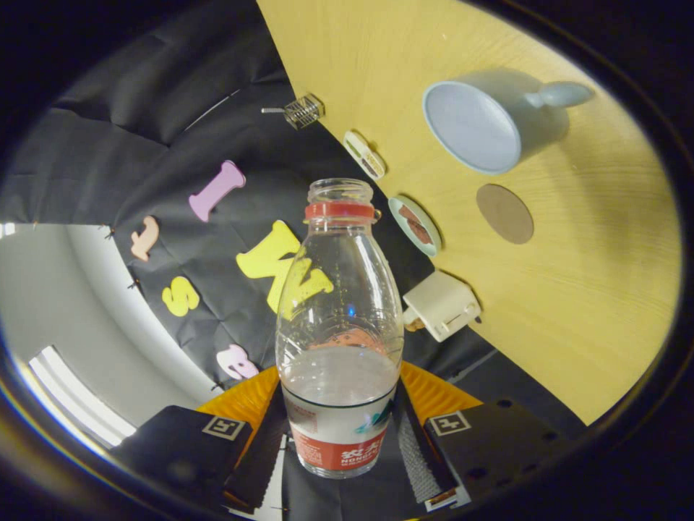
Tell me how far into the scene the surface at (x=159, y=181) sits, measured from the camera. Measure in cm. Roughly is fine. 83 cm
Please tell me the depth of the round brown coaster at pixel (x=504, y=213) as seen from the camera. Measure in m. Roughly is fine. 0.26 m
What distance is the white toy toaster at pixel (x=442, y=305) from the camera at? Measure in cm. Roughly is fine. 55 cm
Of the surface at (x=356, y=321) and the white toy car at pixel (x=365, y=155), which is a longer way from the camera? the white toy car at pixel (x=365, y=155)
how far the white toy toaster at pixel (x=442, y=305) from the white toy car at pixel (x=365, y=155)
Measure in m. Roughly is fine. 0.49 m
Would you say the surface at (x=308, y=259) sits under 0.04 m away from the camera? no
